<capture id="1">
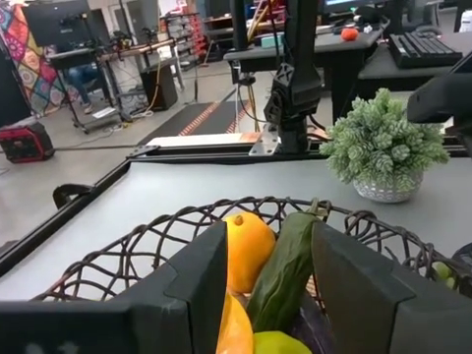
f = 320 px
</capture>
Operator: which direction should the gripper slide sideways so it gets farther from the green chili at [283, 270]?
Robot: Left.
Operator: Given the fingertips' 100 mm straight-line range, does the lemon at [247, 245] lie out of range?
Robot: Yep.
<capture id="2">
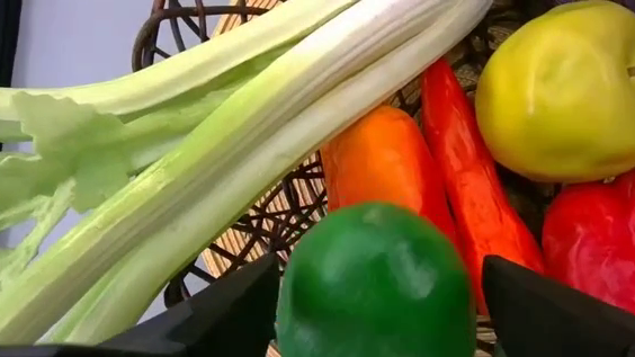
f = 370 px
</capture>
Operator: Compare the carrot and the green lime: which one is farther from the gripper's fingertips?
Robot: The carrot.
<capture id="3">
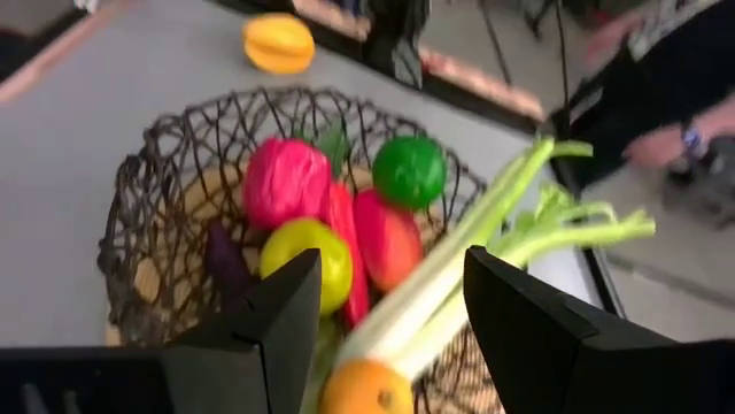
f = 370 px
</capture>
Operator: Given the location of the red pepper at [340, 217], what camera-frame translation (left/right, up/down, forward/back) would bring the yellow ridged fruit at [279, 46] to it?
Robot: Right 87 mm, down 213 mm and back 136 mm.
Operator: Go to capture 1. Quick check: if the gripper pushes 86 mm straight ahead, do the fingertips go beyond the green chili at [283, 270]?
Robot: Nope.
